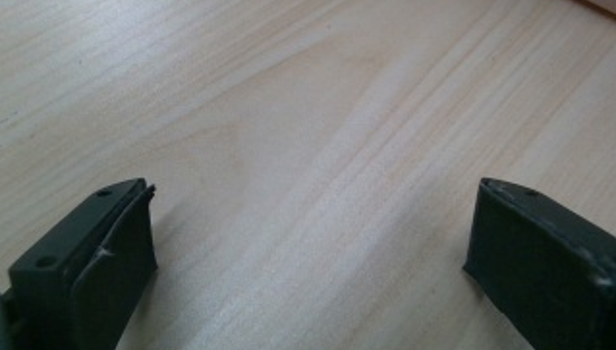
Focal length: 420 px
Q1. Guess how far the spot at pixel (394, 105) is from the lens. A rough figure will do.
A1. around 0.13 m

Q2. Guess how far the spot at pixel (282, 47) is from the lens. A rough figure will do.
A2. around 0.14 m

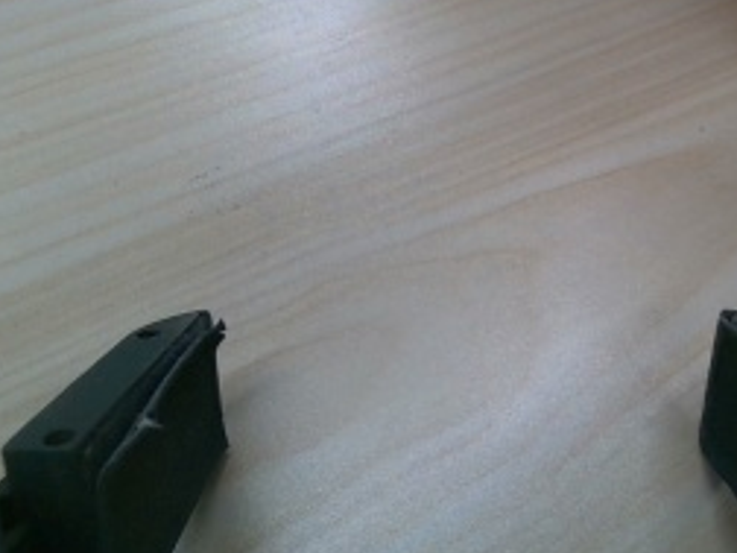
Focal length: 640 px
Q3. Guess how far the spot at pixel (191, 525) is from the lens. A rough figure will do.
A3. around 0.10 m

Q4. Guess how far the spot at pixel (194, 548) is from the lens. A rough figure will do.
A4. around 0.10 m

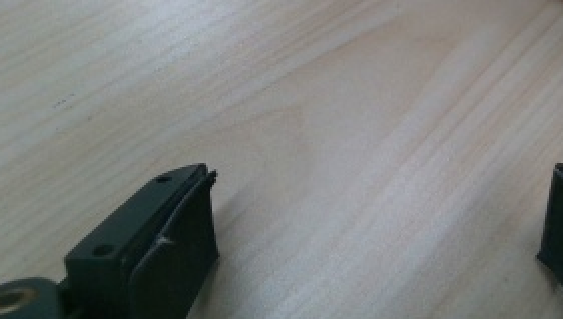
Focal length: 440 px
Q5. Guess how far the spot at pixel (227, 23) is from the lens. A rough figure will do.
A5. around 0.14 m

Q6. Guess how far the spot at pixel (329, 133) is from the lens. A rough figure will do.
A6. around 0.12 m

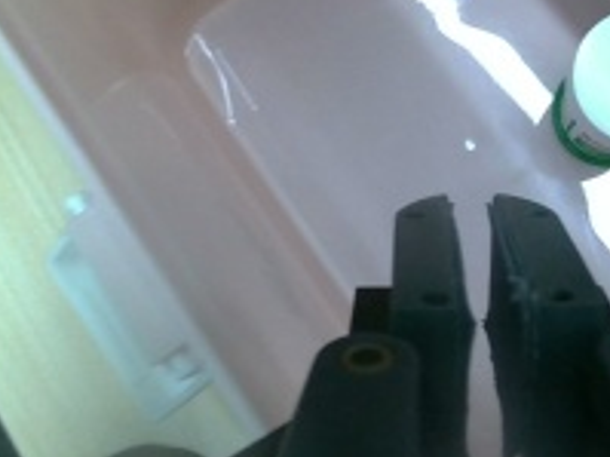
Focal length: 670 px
Q7. Guess how far the spot at pixel (13, 16) is from the lens. A rough figure will do.
A7. around 0.15 m

Q8. Guess how far the spot at pixel (608, 249) is from the lens. A rough figure will do.
A8. around 0.22 m

